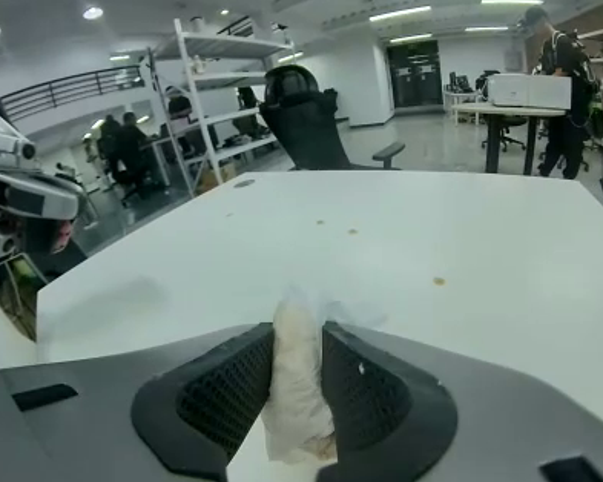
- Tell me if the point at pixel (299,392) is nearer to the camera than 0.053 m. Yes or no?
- No
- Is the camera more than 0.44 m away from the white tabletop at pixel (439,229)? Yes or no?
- No
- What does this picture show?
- A gripper holds a pale, wrapped-looking item over a white table in a large room with office chairs, shelves and people in the background.
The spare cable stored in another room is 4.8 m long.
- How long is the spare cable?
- The spare cable is 4.8 m long.
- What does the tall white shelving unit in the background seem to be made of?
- Painted metal
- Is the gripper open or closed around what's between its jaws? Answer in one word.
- Closed
